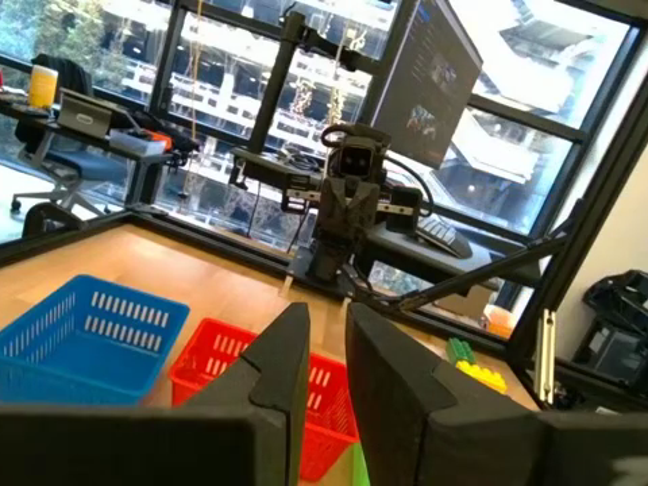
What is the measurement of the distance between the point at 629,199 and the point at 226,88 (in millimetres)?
2896

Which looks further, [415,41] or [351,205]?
[415,41]

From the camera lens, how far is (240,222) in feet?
11.158

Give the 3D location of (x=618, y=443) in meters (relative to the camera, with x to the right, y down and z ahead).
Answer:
(0.024, 0.016, 0.037)

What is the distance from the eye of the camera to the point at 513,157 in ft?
11.289

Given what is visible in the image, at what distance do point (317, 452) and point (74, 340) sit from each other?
9.87 inches

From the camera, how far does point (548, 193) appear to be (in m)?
3.485

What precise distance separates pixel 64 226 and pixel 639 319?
1.024 metres

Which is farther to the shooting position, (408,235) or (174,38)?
(174,38)

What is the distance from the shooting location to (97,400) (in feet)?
0.935

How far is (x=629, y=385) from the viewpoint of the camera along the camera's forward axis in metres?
0.823

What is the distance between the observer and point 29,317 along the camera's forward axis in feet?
1.101

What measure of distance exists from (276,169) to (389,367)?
3.876ft

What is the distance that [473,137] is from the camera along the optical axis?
11.225ft

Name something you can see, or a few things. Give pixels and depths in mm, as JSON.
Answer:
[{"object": "narrow slit", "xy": [317, 401], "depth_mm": 428}]

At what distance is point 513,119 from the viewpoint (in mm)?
3363

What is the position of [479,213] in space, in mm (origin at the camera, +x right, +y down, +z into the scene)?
(1212, -227, 3540)
